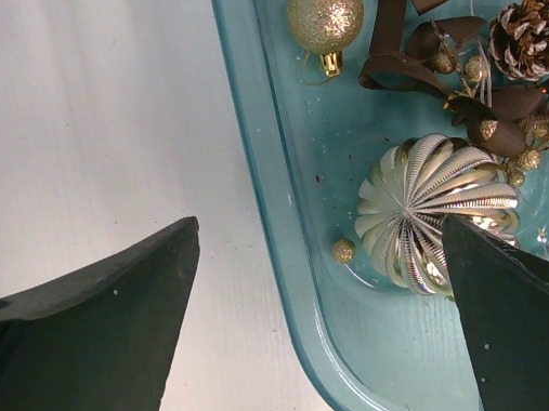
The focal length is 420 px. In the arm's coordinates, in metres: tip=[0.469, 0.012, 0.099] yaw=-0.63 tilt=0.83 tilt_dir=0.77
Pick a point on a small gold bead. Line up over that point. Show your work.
Small gold bead: pixel (344, 248)
Spot straight below the gripper: (294, 198)
Gap right in the image ≈ 0.026 m
Gap up in the image ≈ -0.027 m
Image right, in the arm's axes = (cos(yaw), sin(yaw)) = (cos(-0.63), sin(-0.63)) = (0.808, -0.589)
Image up, in the arm's axes = (-sin(yaw), cos(yaw)) = (0.589, 0.808)
Move = gap right × image right + gap up × image up = 0.026 × (0.808, -0.589) + (-0.027) × (0.589, 0.808) = (0.005, -0.037) m
New position = tip + move = (0.469, 0.012) + (0.005, -0.037) = (0.474, -0.025) m
Length of the move = √(0.005² + (-0.037)²) = 0.037 m
Lined up before moving (within 0.02 m)? 0.037 ≥ 0.02, so no
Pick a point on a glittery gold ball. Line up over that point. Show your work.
Glittery gold ball: pixel (325, 10)
Spot straight below the gripper: (294, 198)
Gap right in the image ≈ 0.010 m
Gap up in the image ≈ 0.090 m
Image right, in the arm's axes = (cos(yaw), sin(yaw)) = (cos(-0.63), sin(-0.63)) = (0.808, -0.589)
Image up, in the arm's axes = (-sin(yaw), cos(yaw)) = (0.589, 0.808)
Move = gap right × image right + gap up × image up = 0.010 × (0.808, -0.589) + 0.090 × (0.589, 0.808) = (0.061, 0.067) m
New position = tip + move = (0.469, 0.012) + (0.061, 0.067) = (0.530, 0.079) m
Length of the move = √(0.061² + 0.067²) = 0.091 m
Lined up before moving (within 0.02 m)? 0.091 ≥ 0.02, so no
